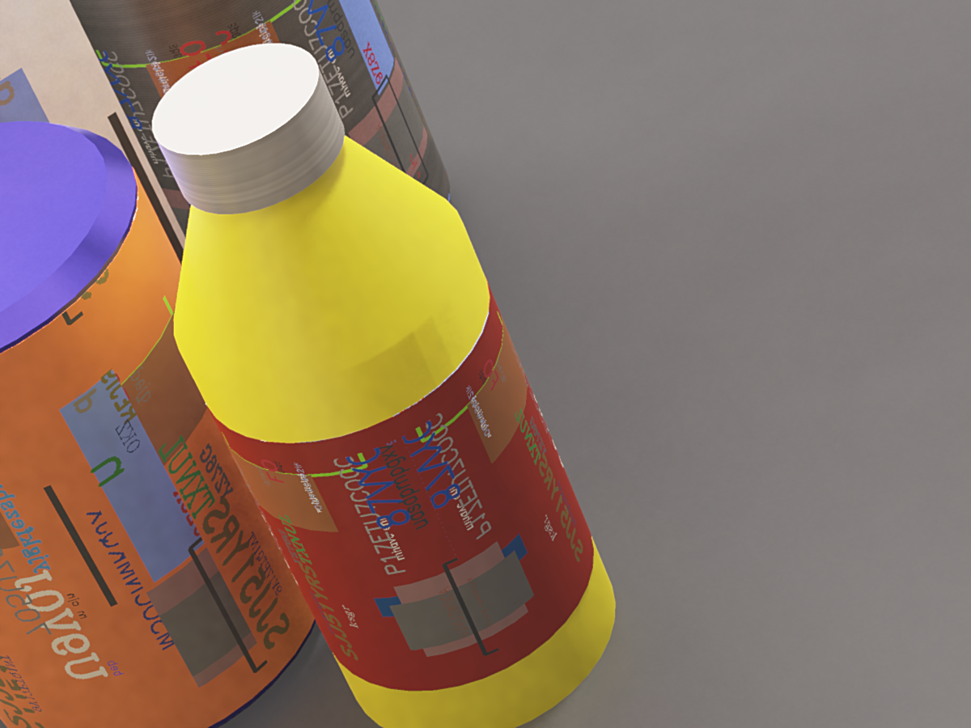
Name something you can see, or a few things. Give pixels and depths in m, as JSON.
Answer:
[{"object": "bottle", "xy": [376, 406], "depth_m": 0.502}]

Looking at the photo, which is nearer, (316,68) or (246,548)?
(316,68)

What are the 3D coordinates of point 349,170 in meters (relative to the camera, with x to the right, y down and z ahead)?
(-0.023, -0.033, 0.498)

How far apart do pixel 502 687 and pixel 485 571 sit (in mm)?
28

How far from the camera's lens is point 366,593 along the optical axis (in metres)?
0.531

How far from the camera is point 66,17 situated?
1.962ft

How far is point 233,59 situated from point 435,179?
0.172 meters

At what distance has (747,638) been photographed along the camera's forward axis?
552mm

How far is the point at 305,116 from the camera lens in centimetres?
48.5

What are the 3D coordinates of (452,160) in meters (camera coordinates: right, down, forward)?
(-0.008, -0.049, 0.701)

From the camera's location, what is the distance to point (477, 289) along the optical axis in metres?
0.514

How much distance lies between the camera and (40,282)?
0.515 m

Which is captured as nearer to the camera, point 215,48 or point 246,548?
point 246,548

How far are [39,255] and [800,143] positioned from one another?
209 mm

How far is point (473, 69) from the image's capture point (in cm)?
72.7

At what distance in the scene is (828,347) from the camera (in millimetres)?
607

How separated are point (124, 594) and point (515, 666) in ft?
0.245

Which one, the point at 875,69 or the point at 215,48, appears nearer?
the point at 215,48
